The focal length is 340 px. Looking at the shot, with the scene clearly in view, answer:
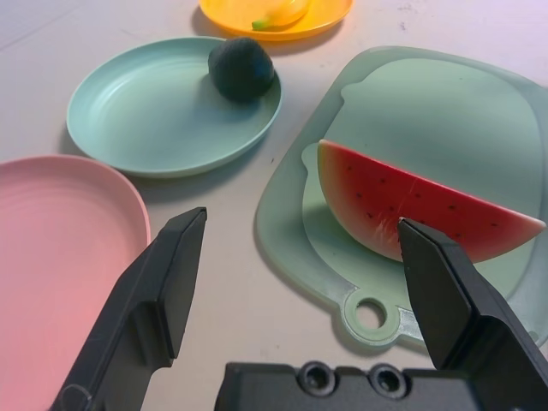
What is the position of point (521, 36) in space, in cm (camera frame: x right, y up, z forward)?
(31.2, 21.6, 42.2)

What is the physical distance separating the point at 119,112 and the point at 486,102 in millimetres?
373

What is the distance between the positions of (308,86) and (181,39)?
0.501 ft

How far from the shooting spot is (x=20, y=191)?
0.884ft

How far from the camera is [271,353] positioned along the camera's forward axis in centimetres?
20.4

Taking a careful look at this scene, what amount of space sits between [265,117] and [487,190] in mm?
202

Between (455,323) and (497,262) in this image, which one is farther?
(497,262)

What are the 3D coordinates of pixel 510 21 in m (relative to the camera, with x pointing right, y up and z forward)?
(0.314, 0.246, 0.444)

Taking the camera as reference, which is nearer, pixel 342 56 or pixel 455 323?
pixel 455 323

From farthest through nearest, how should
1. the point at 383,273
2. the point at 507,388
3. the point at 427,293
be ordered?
the point at 383,273 > the point at 427,293 > the point at 507,388

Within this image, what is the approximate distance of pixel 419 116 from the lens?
0.33 m

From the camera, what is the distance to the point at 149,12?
1.529 ft

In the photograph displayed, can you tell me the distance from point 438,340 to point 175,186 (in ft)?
0.79

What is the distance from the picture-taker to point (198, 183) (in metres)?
0.29

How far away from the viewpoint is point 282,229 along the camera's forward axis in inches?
10.00

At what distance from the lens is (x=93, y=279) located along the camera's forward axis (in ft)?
0.77

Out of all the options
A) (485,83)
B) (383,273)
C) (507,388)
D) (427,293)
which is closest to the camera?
(507,388)

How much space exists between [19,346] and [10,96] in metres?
0.29

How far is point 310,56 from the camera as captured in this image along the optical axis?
40.1cm

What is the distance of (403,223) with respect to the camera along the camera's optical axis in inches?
4.78

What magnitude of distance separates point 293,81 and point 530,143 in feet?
0.78

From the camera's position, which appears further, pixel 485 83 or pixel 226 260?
pixel 485 83

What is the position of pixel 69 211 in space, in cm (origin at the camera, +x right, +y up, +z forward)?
(-16.3, -0.3, 26.7)
